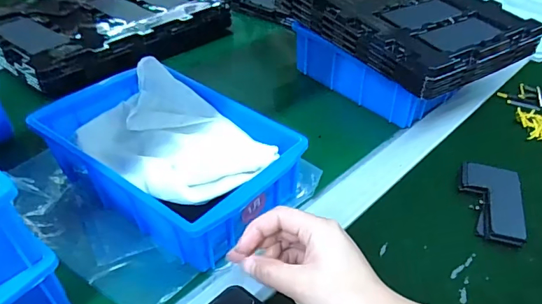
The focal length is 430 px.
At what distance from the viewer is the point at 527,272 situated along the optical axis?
13.09 inches

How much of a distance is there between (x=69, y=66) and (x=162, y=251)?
0.29 m

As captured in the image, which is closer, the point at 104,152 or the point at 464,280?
the point at 464,280

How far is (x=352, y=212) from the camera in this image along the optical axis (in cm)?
39.5

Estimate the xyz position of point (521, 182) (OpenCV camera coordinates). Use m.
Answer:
(0.259, 0.030, 0.408)

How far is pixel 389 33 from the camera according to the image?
0.48m

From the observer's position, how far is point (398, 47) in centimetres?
45.3

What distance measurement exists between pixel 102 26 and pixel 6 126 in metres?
0.22

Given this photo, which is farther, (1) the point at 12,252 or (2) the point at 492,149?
(2) the point at 492,149

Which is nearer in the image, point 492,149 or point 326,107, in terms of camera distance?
point 492,149

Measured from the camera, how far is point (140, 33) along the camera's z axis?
1.977ft

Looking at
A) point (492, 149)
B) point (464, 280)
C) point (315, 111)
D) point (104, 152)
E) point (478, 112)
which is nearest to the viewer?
point (464, 280)

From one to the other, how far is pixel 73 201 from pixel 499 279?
37.8cm

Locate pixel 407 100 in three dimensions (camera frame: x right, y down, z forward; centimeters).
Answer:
(15.5, -5.8, 47.5)

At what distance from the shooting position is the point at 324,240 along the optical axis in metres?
0.28

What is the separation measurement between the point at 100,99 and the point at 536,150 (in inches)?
18.23

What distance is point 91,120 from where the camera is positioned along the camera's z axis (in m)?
0.43

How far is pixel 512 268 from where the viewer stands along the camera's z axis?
336 mm

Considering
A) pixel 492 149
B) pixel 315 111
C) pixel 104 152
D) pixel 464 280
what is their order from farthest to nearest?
pixel 315 111
pixel 492 149
pixel 104 152
pixel 464 280

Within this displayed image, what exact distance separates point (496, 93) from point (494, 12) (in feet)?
0.33

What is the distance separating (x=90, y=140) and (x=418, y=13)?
0.38 meters

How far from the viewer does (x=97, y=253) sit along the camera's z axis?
364 millimetres

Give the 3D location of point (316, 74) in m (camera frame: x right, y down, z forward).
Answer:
(0.063, -0.099, 0.570)
